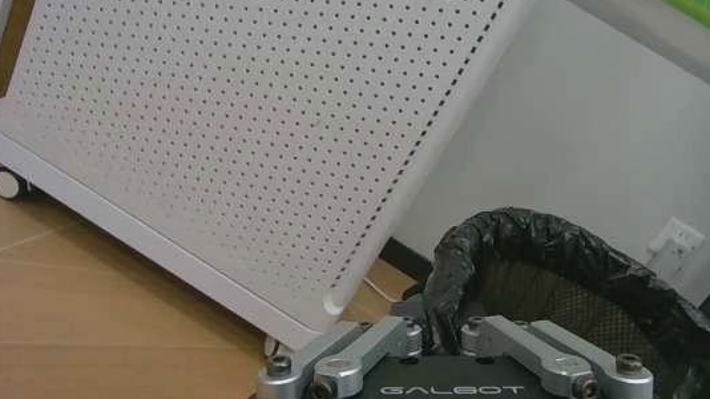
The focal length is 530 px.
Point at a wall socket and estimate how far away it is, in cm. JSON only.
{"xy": [677, 242], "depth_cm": 108.6}
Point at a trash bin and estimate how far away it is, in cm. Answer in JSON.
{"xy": [648, 319], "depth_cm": 28.6}
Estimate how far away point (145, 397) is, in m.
0.607
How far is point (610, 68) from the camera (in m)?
1.046
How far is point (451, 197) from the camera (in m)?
1.168
